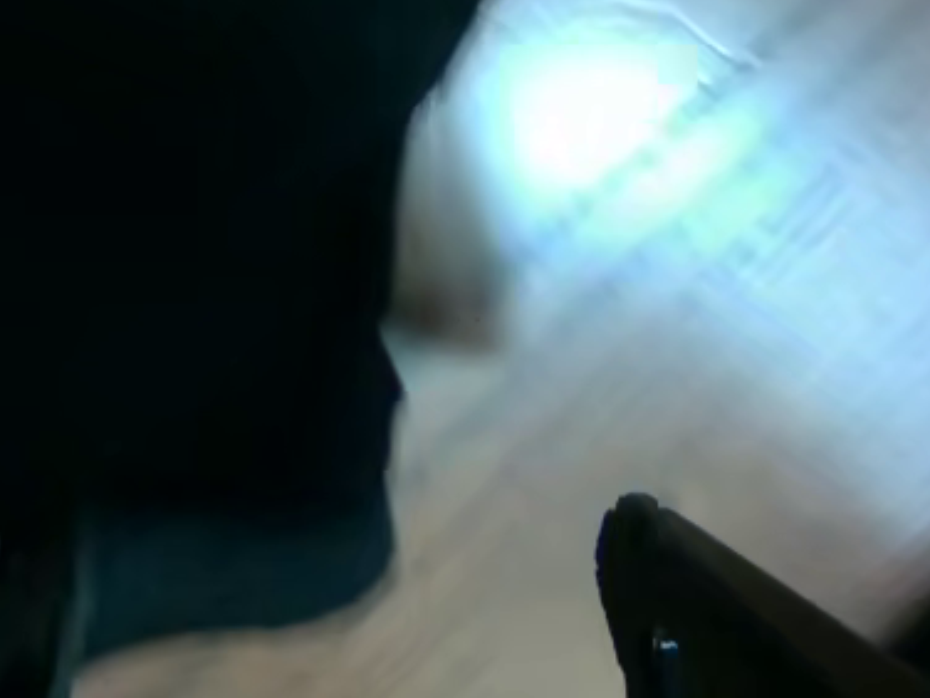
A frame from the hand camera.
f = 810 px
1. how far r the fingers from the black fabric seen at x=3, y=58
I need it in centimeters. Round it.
Distance from the claw tips to the black fabric seen at x=3, y=58 is estimated at 7 cm.
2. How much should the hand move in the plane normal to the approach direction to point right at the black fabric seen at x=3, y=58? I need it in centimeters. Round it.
The alignment correction needed for the black fabric seen at x=3, y=58 in the gripper frame is 3 cm left and 5 cm up.
